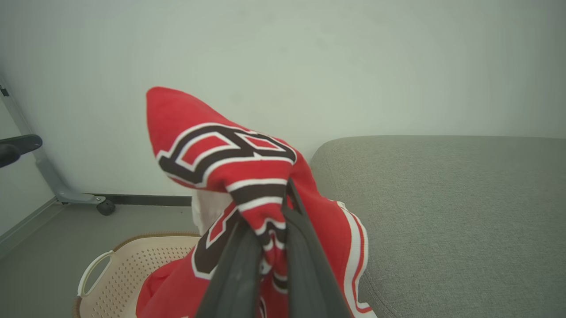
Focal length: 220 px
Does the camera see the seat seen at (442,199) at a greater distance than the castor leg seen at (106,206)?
No

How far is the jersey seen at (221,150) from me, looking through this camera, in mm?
82 millimeters

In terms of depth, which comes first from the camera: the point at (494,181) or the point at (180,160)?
The point at (180,160)

